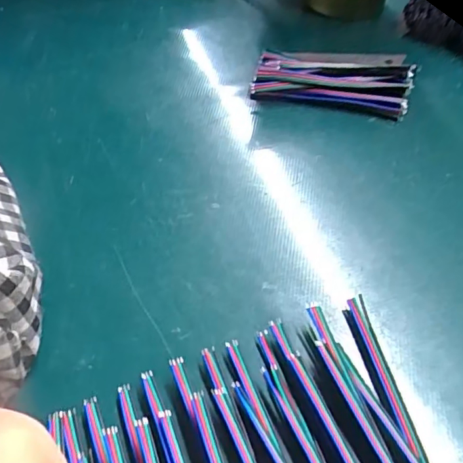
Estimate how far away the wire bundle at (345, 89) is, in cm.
31.1
